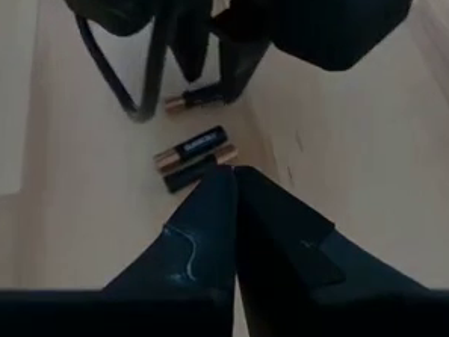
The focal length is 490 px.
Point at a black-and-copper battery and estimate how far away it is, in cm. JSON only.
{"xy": [204, 142], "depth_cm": 27.3}
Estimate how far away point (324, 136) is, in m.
0.281
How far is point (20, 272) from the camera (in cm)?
24.6
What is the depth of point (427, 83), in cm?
29.9
